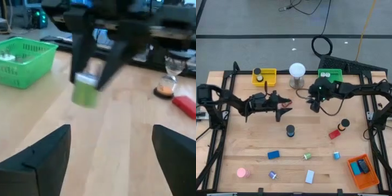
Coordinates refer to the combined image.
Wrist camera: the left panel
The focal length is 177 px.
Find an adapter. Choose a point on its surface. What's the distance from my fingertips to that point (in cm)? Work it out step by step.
Where the fingertips would meet: pixel (111, 130), depth ≈ 11.0 cm
Adapter: pixel (84, 90), depth ≈ 20.5 cm
Forward = object depth - fingertip depth = 20.5 - 11.0 = 9.5 cm
Right of the fingertips ≈ -2.3 cm
Down from the fingertips ≈ -3.0 cm
Distance = √(forward² + right² + down²) = √(9.5² + (-2.3)² + (-3.0)²) = 10.2 cm
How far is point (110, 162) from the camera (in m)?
0.22
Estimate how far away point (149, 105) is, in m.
0.35
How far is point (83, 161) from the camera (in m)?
0.21
